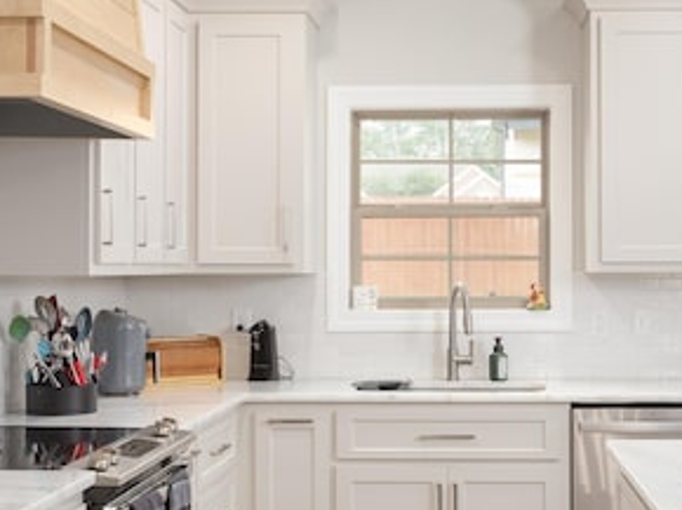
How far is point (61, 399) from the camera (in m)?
3.51
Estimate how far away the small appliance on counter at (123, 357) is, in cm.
410.9
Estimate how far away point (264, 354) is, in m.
4.67
